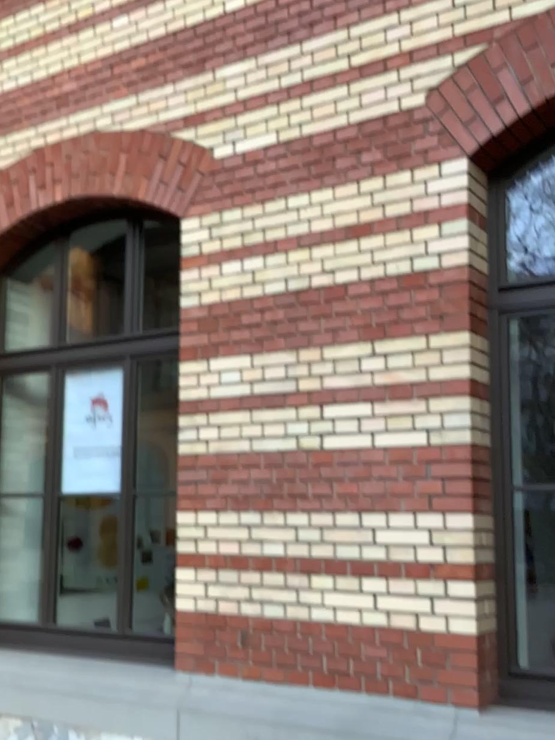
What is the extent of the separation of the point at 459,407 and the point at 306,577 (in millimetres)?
1059

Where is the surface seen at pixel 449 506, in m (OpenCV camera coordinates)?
(0.73, 0.58, 4.10)

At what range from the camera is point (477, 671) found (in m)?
3.99

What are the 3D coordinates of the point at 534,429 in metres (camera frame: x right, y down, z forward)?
(1.24, 0.29, 4.71)

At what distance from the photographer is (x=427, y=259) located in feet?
14.1

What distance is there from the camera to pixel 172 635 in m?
4.77

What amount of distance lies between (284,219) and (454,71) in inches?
40.3

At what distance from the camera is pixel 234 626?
4.56 meters

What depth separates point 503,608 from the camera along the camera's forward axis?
411 cm

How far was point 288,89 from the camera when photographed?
4.82 m

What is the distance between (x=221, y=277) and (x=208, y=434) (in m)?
0.80

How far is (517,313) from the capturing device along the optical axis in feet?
15.7

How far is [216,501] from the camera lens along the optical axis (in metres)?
4.71

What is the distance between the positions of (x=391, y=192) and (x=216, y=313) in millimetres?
1074

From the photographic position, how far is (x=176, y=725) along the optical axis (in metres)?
4.51

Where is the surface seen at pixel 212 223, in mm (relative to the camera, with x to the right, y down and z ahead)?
(-338, -757, 4971)
